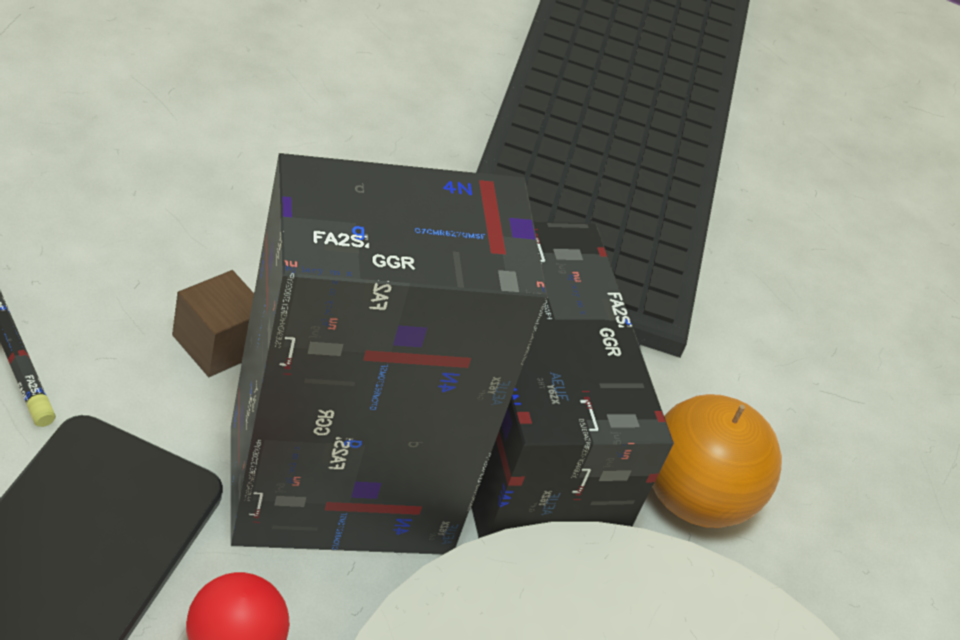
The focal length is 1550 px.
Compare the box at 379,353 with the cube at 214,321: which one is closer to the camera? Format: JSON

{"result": "box"}

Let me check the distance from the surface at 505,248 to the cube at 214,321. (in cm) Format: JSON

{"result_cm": 18.0}

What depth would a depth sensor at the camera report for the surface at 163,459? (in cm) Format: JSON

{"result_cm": 66.1}

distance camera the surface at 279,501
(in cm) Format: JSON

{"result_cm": 62.8}

